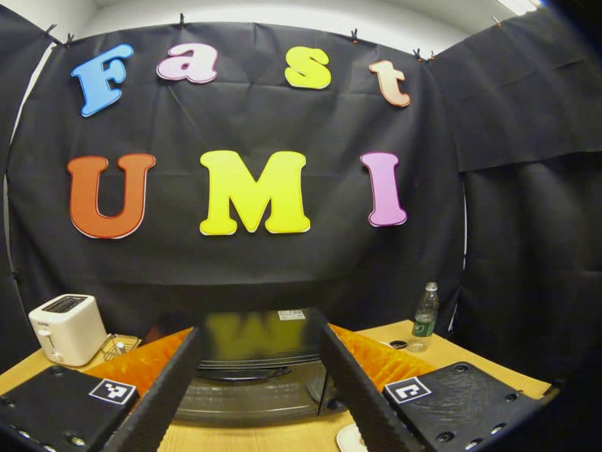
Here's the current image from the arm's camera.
Q: Which object, point column 92, row 197 or point column 458, row 82, has more distance to the camera?
A: Point column 458, row 82.
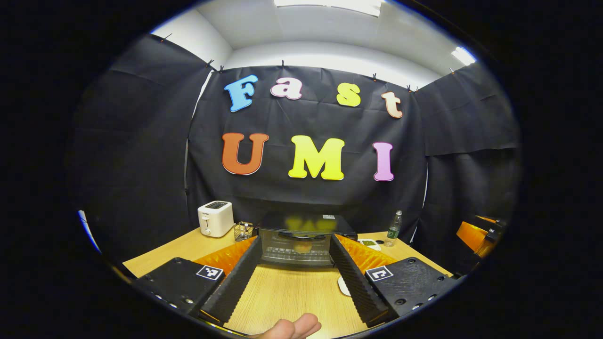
Q: Which object, the white toaster located at column 216, row 218 or point column 206, row 246, has more distance to the camera?
A: The white toaster located at column 216, row 218.
